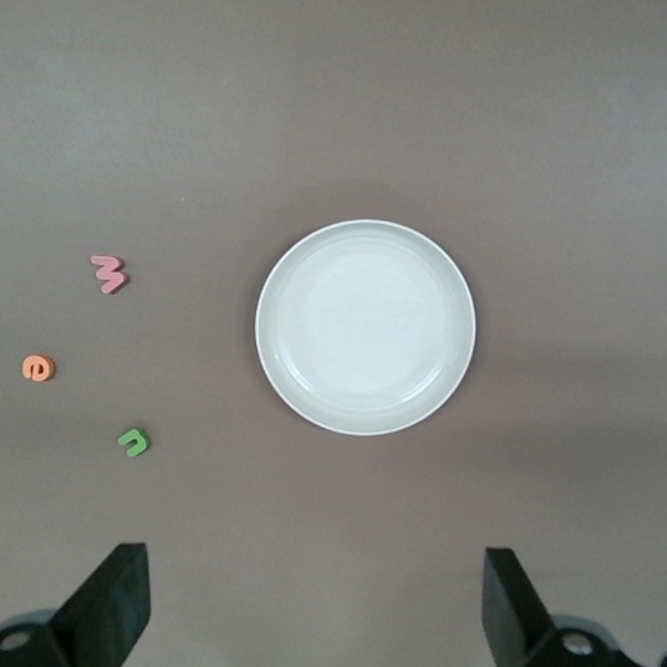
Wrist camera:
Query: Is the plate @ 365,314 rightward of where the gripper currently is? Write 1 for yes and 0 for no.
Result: 1
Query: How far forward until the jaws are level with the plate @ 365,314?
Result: 0.376 meters
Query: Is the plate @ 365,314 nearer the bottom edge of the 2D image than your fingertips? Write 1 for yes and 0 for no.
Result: 0
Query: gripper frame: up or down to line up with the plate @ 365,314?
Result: up
